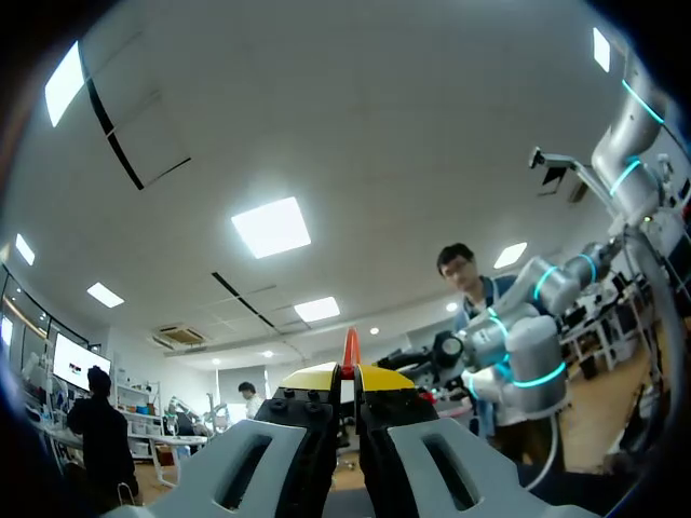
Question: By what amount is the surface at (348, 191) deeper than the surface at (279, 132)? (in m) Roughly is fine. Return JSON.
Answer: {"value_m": 0.6}

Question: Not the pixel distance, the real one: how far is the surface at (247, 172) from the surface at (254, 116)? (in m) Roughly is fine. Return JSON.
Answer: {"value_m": 0.4}

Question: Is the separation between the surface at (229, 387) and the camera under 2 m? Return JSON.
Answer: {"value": false}

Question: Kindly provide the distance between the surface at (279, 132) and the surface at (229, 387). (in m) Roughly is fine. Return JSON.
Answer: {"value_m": 6.2}

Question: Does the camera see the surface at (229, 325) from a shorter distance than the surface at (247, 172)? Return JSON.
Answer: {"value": false}

